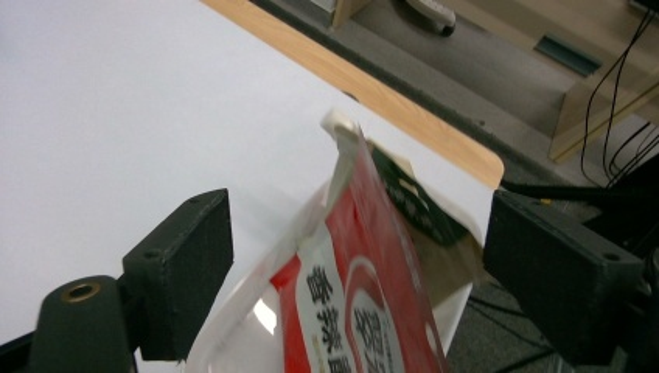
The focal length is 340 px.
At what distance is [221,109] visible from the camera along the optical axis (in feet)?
1.347

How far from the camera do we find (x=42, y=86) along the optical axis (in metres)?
0.374

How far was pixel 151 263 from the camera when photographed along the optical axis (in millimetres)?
64

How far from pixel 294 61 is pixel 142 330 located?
471mm

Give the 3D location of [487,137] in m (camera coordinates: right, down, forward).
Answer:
(0.677, -0.207, 1.438)

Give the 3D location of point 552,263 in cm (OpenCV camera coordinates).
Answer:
(4.9, 1.7, 7.4)

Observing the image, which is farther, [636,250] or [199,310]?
[636,250]

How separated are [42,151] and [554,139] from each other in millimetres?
1774

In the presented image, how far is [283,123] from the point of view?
0.420 metres

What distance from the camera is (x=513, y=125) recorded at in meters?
1.519

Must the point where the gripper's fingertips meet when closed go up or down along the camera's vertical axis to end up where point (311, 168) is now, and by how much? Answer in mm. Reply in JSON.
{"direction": "up", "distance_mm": 27}

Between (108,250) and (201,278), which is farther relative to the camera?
(108,250)

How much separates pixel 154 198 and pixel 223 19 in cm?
31.1

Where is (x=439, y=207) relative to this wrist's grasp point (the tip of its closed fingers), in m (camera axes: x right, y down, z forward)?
(0.053, 0.006, 0.077)

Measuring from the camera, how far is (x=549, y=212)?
0.269ft

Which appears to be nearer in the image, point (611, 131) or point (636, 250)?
point (636, 250)

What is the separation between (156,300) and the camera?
0.066 m

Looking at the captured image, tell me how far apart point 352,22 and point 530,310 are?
178.5 cm

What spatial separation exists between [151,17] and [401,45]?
139.1cm

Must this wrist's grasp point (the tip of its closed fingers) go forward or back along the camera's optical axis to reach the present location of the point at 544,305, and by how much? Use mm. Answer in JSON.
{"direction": "back", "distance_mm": 36}

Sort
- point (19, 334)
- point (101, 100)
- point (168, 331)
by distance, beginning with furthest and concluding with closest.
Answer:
point (101, 100), point (19, 334), point (168, 331)

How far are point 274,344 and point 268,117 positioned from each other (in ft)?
0.852

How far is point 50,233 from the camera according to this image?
0.970 feet

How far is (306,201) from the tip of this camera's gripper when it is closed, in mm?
261

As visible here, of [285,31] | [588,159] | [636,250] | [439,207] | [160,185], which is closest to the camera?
[439,207]

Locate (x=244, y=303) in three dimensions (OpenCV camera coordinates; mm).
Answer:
(-74, 103, 295)

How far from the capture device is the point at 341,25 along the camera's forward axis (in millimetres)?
1625
